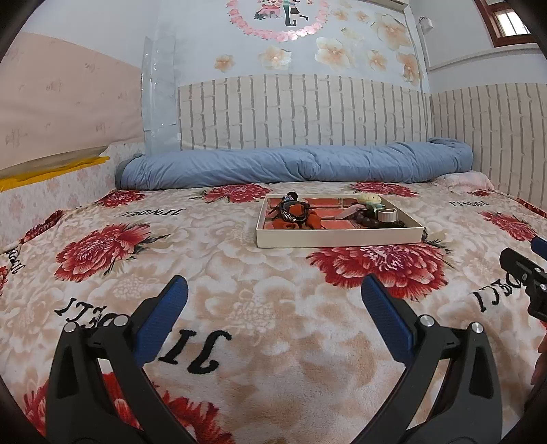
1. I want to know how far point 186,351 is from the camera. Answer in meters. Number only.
0.160
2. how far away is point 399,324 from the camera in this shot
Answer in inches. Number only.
2.6
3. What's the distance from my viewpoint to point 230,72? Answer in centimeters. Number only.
108.3
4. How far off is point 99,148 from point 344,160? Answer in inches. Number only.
45.9
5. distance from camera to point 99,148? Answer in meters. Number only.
0.720
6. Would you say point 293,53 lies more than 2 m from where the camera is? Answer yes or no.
No.
